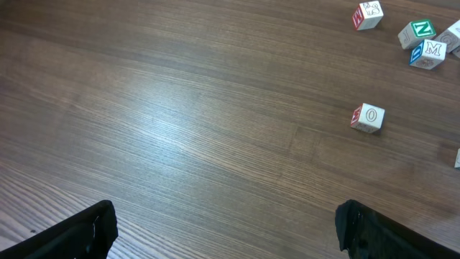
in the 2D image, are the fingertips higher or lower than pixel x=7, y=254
In the 2D image, the fingertips appear higher than pixel x=7, y=254.
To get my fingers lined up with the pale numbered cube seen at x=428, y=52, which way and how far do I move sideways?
303 mm to the right, more or less.
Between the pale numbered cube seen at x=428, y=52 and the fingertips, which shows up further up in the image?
The pale numbered cube seen at x=428, y=52 is further up in the image.
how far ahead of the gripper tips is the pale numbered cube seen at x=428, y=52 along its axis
Around 299 mm to go.
